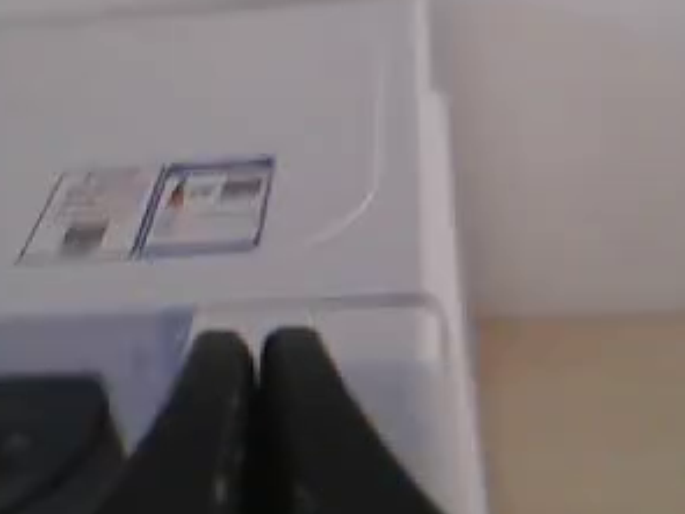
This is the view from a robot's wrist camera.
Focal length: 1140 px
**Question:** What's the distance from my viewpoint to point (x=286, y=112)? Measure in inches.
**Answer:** 19.4 inches

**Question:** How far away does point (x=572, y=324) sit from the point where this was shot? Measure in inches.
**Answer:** 29.7 inches

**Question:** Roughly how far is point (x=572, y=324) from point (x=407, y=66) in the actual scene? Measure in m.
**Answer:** 0.294 metres

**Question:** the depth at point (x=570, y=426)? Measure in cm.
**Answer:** 68.1 centimetres

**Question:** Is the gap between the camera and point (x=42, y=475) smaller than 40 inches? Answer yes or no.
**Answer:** yes

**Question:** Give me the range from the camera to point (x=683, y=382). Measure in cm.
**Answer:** 70.0 centimetres

